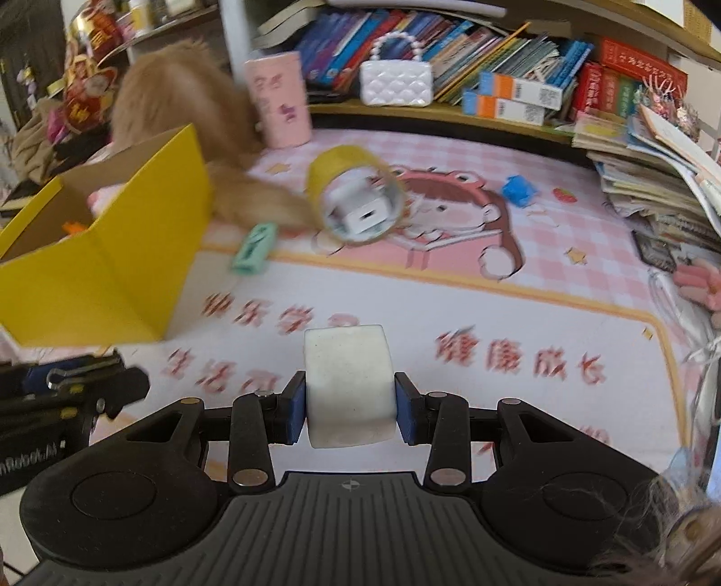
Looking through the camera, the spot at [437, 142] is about 49.3 centimeters away.
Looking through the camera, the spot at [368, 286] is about 27.8 centimeters away.
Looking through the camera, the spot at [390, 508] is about 4.9 centimeters away.
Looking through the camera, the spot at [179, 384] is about 22.5 centimeters away.
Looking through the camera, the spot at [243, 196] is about 35.1 centimeters away.
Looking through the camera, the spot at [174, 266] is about 28.3 centimeters away.
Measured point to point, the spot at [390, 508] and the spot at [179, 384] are 22.3 centimeters apart.
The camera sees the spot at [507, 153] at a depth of 46.4 centimeters.
